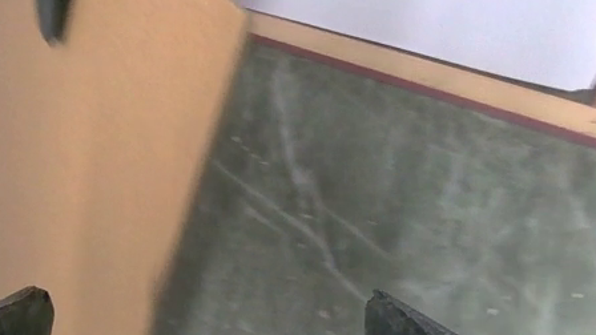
Input: how far sideways is the board seen at (x=64, y=173) from the tool tip
Output: Left 5.8 centimeters
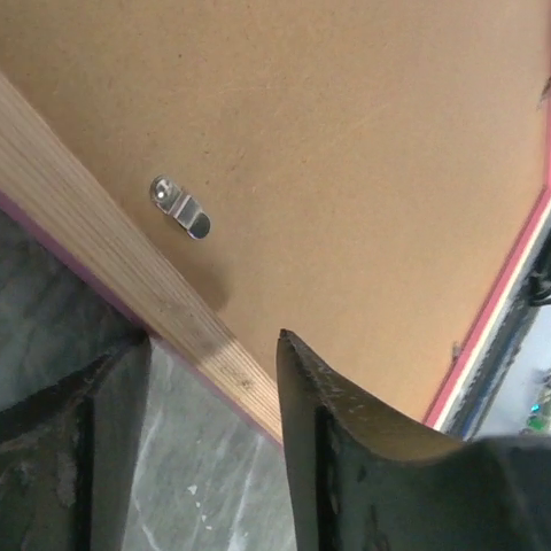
Input: how far sideways is the small metal turn clip from the tool tip
Output: Left 0.8 centimeters
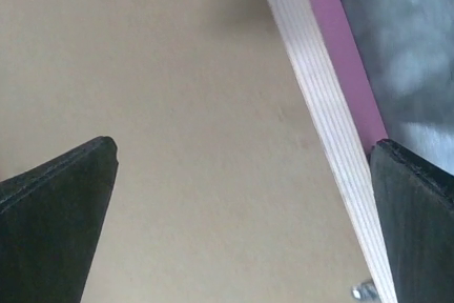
Input: how far sideways is the board seen at (x=123, y=49) from the tool tip
Output: Left 6.1 centimeters
